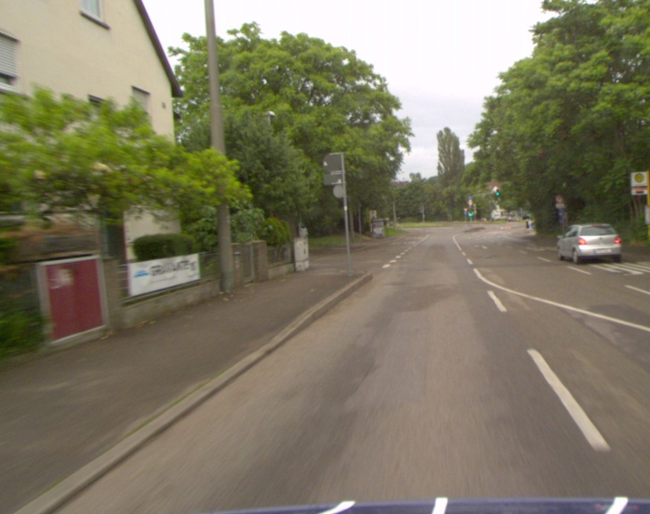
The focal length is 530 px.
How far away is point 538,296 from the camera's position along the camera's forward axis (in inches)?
460

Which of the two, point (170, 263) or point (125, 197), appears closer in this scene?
point (125, 197)

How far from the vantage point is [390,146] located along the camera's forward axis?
108 feet

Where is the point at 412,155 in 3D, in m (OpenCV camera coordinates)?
(5.90, -6.57, 33.53)

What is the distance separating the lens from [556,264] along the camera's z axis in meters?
19.5

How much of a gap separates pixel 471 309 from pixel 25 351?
7.10 meters

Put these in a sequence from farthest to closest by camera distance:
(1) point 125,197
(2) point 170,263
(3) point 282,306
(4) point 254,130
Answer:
(4) point 254,130, (2) point 170,263, (3) point 282,306, (1) point 125,197

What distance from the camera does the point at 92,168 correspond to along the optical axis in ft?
28.7

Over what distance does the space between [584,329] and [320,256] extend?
2352 cm

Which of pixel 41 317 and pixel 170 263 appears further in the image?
pixel 170 263

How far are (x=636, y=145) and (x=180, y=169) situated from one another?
21.0 metres

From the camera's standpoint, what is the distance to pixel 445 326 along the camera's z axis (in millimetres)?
8644

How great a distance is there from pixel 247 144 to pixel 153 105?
2.96 metres

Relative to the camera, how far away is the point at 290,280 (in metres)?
16.8

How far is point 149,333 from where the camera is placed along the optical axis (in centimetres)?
965

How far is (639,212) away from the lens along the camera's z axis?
22768 millimetres

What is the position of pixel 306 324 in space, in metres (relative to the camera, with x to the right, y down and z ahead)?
(-0.18, 1.12, 9.23)

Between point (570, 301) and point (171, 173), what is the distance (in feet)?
29.7

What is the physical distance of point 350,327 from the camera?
926cm

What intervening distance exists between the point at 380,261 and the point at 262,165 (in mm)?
8580

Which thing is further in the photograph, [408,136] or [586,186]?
[408,136]

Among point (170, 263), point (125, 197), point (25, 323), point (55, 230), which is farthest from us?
point (170, 263)

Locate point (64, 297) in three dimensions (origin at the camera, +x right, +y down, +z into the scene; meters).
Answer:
(-3.42, 0.53, 8.43)
